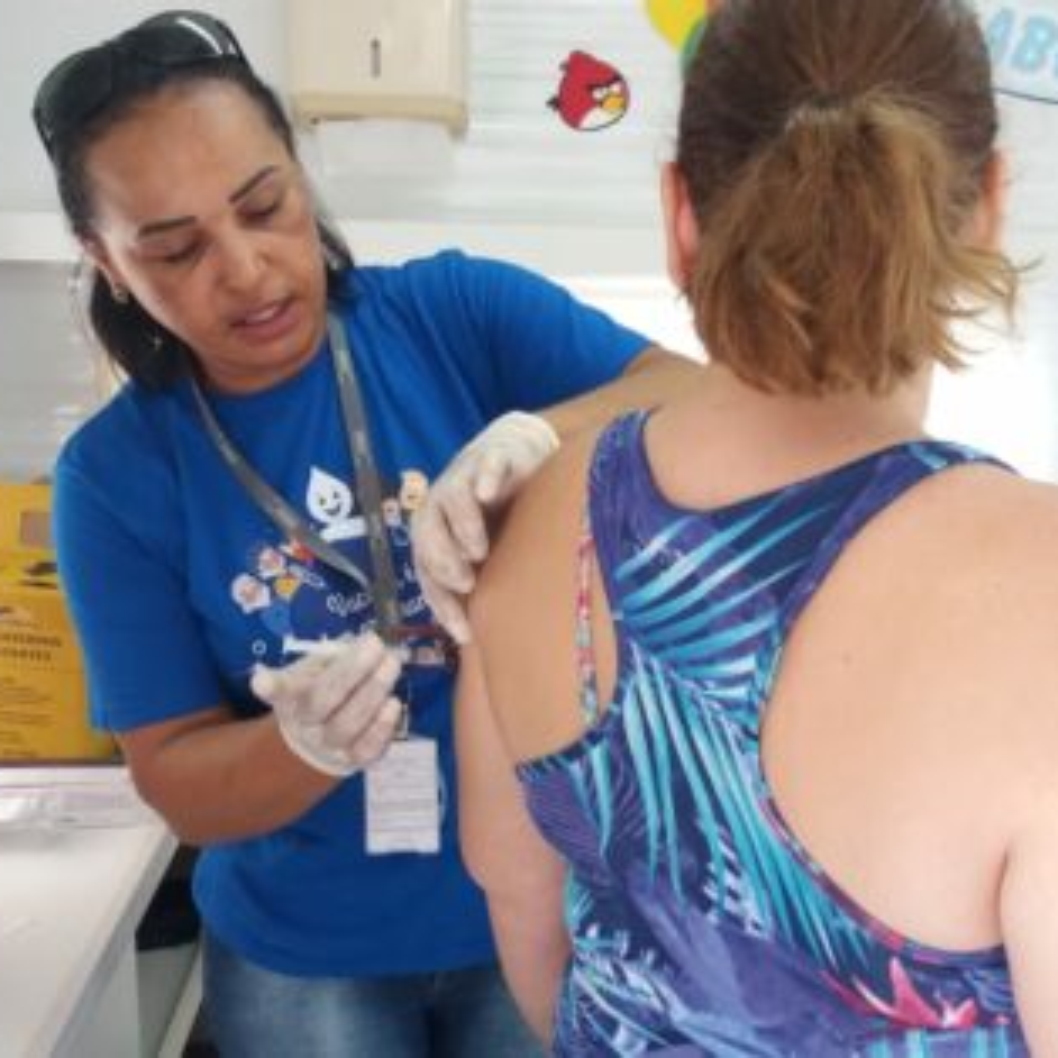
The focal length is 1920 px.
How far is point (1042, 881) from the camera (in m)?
1.147
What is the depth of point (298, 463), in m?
1.697
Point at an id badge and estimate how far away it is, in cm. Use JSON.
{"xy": [402, 800], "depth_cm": 171.1}
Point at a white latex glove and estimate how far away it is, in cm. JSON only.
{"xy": [470, 510], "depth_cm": 144.4}
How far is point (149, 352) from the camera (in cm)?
170.4
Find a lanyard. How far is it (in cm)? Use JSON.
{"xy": [365, 493], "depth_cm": 169.2}
